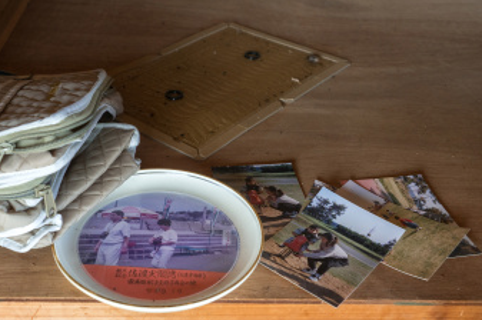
Question: Compared with the spot at (348, 232), is the spot at (289, 92) farther from the camera? (Y/N)
Answer: Y

Question: How far does the plate with printed photo lie from the point of view of this shot?
Answer: about 0.702 metres

Question: How far does the spot at (22, 173) lie from the point of view of this shot?
Answer: about 0.626 metres

Question: Less than 1 metre between the lens and the spot at (170, 297)? (Y/N)
Answer: Y

Question: Distance of the plate with printed photo located at (162, 243) relative to the spot at (348, 232)?
Answer: about 0.167 metres

